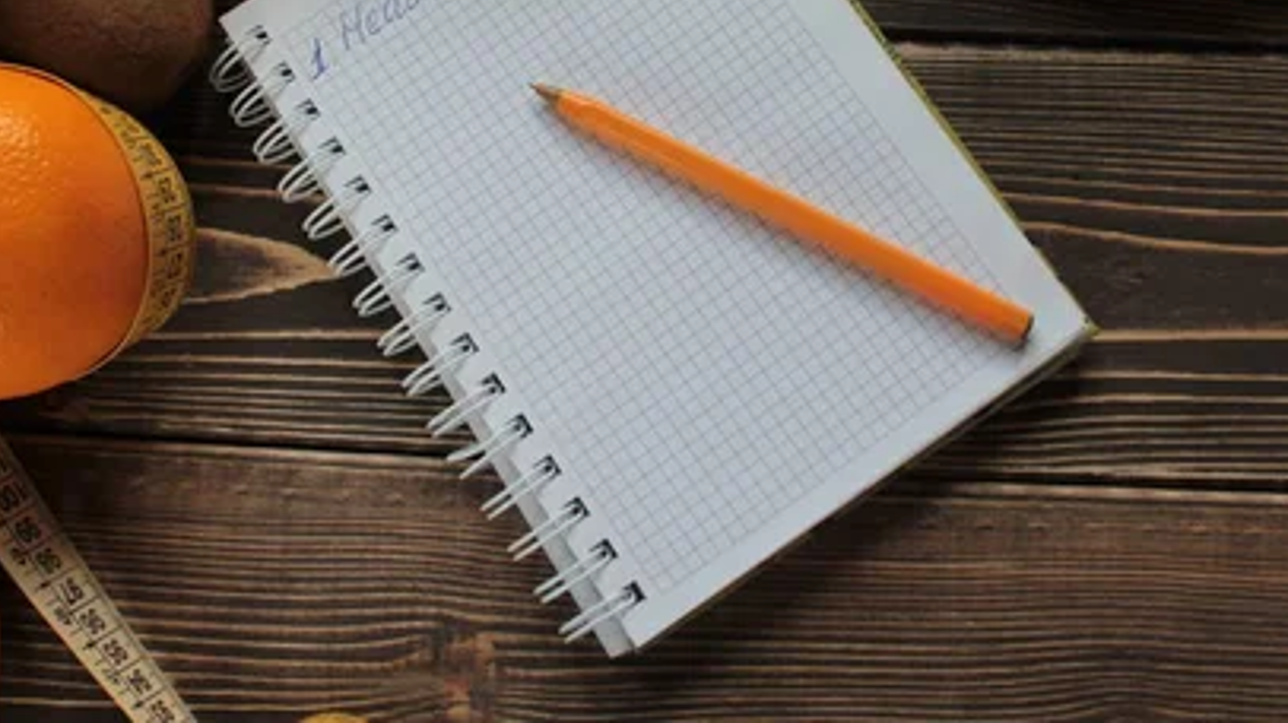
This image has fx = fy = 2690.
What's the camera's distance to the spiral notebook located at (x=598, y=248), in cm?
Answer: 73.1 cm
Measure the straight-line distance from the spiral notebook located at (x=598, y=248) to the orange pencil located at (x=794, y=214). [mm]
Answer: 54 mm
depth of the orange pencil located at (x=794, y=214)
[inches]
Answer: 28.4 in
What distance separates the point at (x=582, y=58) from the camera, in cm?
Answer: 74.1 cm
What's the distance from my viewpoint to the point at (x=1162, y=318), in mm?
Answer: 732 mm
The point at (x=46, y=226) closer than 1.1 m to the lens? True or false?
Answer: true
